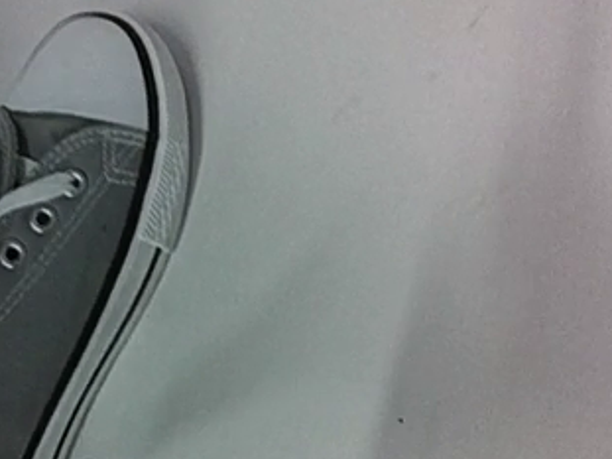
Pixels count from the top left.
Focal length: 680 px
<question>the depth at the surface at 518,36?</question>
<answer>24.7 cm.</answer>
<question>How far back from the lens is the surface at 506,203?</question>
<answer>22.9 cm.</answer>
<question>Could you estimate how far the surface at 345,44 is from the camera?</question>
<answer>26.5 cm.</answer>
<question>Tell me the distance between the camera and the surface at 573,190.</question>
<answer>22.4 cm.</answer>
